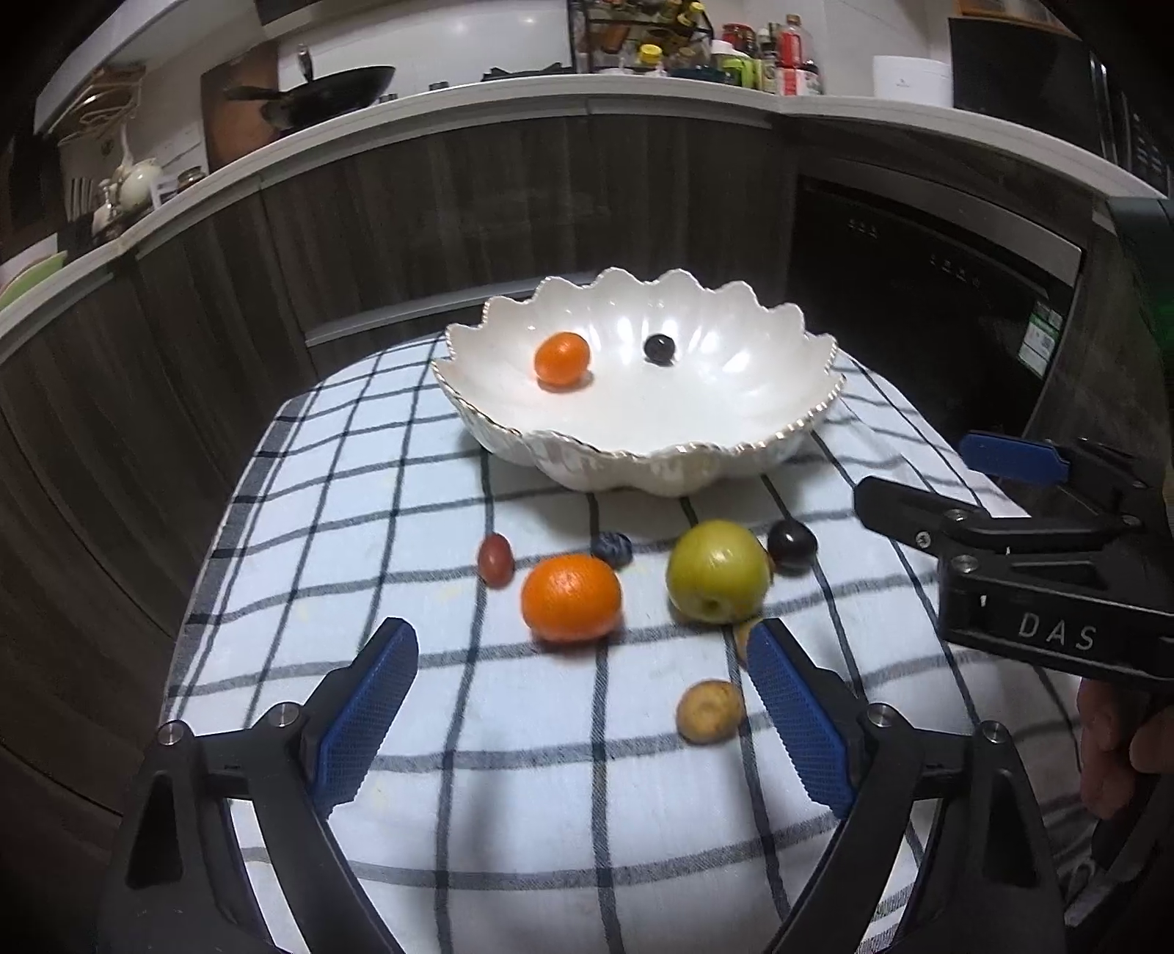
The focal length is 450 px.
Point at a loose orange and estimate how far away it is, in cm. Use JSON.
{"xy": [571, 599], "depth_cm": 18.0}
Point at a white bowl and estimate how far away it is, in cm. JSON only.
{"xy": [660, 470], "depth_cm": 20.6}
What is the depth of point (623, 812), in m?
0.142
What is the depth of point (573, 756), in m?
0.162
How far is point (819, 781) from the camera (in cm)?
6.4
